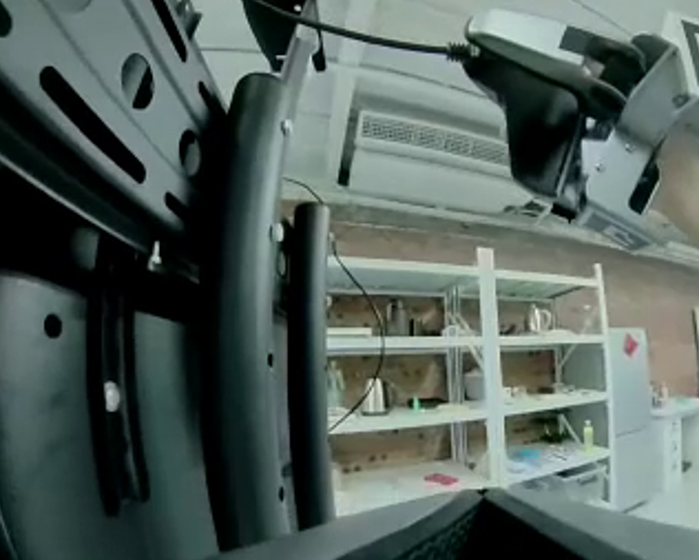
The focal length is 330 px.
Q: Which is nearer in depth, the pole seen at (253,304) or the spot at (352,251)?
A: the pole seen at (253,304)
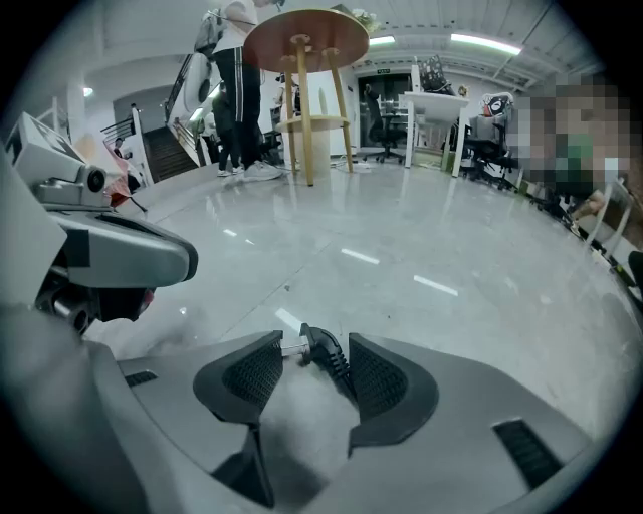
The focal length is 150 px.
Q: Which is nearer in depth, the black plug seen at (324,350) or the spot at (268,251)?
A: the black plug seen at (324,350)
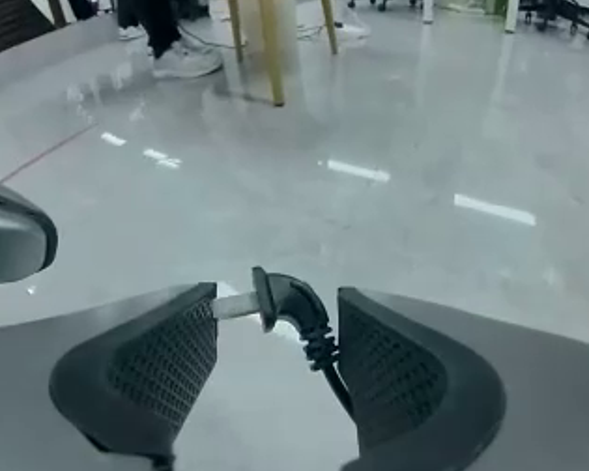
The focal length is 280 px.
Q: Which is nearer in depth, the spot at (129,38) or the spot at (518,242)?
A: the spot at (518,242)
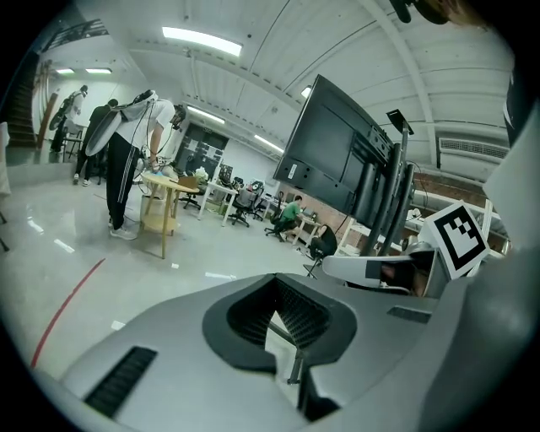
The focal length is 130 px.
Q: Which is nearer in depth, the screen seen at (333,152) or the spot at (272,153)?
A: the screen seen at (333,152)
